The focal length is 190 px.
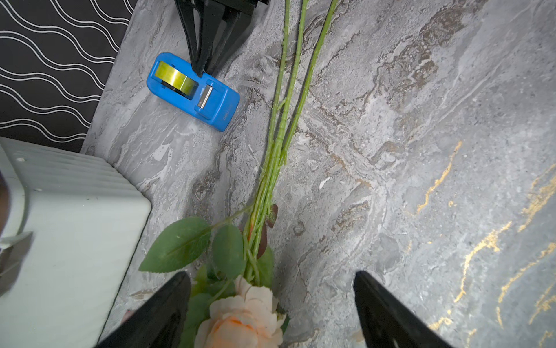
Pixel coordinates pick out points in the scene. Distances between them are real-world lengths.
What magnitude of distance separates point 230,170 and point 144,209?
0.129 metres

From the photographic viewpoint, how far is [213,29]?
0.205 meters

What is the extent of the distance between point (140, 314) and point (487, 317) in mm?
221

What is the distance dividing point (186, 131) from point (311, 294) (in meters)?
0.243

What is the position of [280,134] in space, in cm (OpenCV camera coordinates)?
(0.6, -2.8, 19.6)

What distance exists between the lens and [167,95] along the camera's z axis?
0.750 ft

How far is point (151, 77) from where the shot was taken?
23.5 cm

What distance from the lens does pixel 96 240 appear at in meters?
0.219

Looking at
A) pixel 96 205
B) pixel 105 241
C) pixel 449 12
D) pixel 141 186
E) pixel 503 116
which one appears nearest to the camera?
pixel 503 116

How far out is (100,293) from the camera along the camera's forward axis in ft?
0.830

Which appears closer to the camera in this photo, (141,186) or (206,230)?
(206,230)

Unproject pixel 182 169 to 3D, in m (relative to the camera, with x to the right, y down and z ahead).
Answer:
(-0.126, 0.006, 0.267)

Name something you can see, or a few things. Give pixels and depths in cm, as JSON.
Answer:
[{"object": "tape", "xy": [173, 76], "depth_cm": 21.3}, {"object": "bouquets", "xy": [278, 141], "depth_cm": 19.7}]

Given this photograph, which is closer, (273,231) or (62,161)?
(273,231)

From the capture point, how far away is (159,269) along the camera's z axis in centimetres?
13.9

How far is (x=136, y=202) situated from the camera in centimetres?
24.7

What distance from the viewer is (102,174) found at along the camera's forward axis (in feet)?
0.867

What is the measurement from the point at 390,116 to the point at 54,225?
0.324m
